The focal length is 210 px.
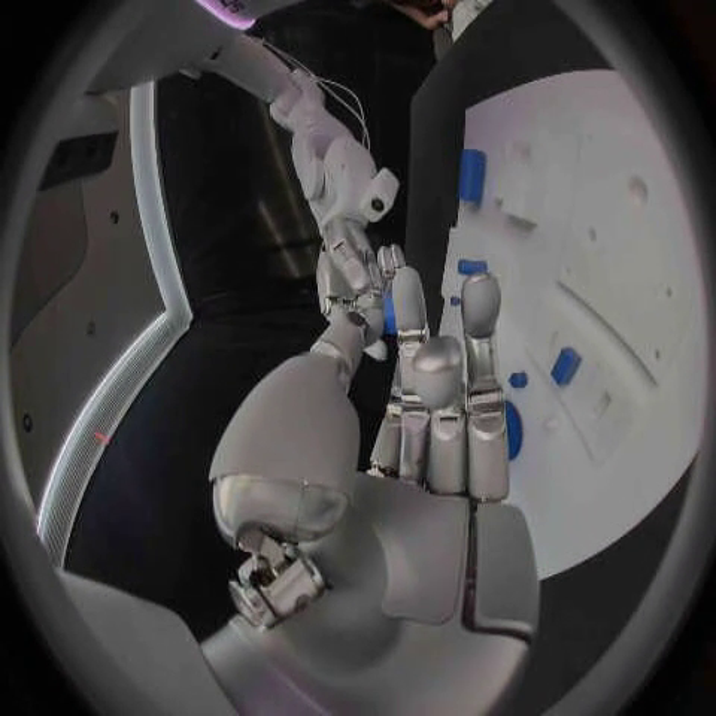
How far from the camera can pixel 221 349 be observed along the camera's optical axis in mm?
1133

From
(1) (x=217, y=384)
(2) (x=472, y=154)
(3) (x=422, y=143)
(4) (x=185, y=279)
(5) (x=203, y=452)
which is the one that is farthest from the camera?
(4) (x=185, y=279)

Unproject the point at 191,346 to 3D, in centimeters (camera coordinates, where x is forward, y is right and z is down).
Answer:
(117.1, -124.6, -7.2)

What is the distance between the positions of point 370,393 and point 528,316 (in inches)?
29.70

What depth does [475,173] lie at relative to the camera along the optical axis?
196mm

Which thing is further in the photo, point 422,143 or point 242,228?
point 242,228

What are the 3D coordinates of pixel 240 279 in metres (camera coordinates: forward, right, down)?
(1.263, -0.870, -0.461)

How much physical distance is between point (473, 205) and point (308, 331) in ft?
3.52

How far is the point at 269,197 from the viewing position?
97.8 centimetres

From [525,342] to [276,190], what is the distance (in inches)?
50.01

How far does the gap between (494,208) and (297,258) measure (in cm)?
120.9

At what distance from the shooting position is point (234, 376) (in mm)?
981

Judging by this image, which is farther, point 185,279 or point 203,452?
point 185,279

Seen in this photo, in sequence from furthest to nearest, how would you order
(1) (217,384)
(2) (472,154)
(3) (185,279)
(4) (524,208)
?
(3) (185,279), (1) (217,384), (2) (472,154), (4) (524,208)

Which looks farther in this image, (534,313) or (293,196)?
(293,196)

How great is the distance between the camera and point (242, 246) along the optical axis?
1138mm

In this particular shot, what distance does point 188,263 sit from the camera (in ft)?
3.85

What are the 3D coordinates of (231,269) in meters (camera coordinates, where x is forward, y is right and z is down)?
(1.221, -0.930, -0.519)

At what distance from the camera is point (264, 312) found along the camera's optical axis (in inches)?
54.15

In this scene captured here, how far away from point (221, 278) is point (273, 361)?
2.577 ft

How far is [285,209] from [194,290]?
99.7 cm

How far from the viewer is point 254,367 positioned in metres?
1.02

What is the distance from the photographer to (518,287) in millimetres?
173
